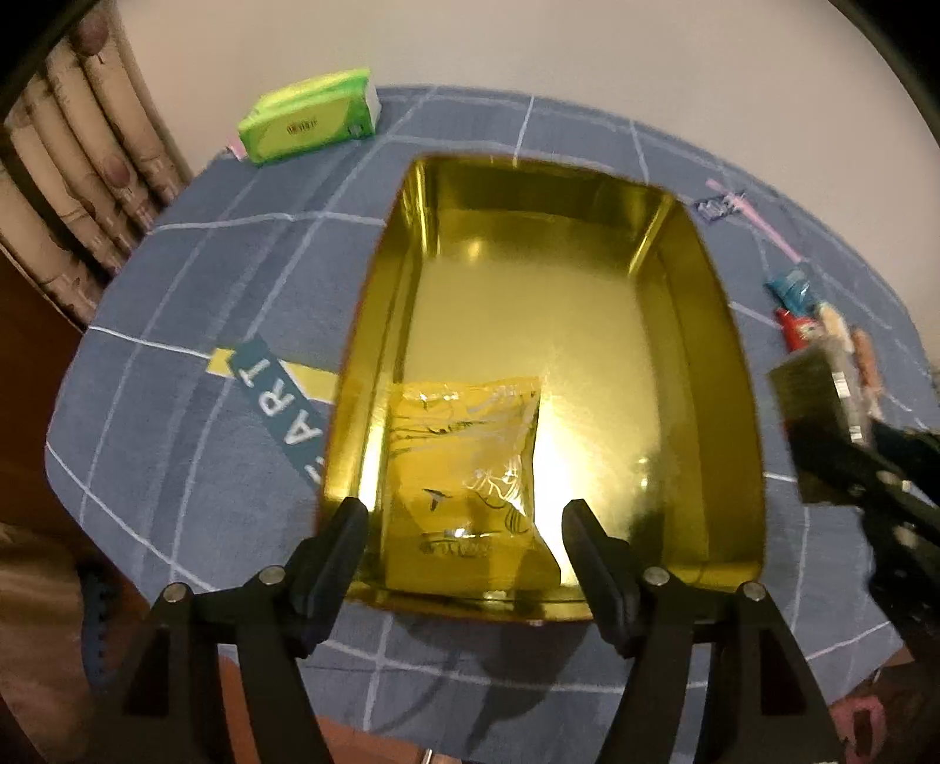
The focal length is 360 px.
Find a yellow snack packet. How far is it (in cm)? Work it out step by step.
Position in the image: (458, 529)
Endpoints: (383, 492), (532, 484)
Span in pixels = sqrt((532 - 383)**2 + (492 - 484)**2) = 149 px
Actual span ~ 6.2 cm
Depth = focal length * actual span / span in pixels = 360 * 6.2 / 149 = 15.0 cm
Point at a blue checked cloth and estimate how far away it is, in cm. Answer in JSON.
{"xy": [161, 460], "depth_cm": 16.2}
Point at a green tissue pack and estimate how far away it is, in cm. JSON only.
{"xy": [324, 110], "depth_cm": 23.3}
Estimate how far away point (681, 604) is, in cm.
6.0
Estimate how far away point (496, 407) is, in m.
0.166
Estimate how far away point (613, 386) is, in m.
0.180
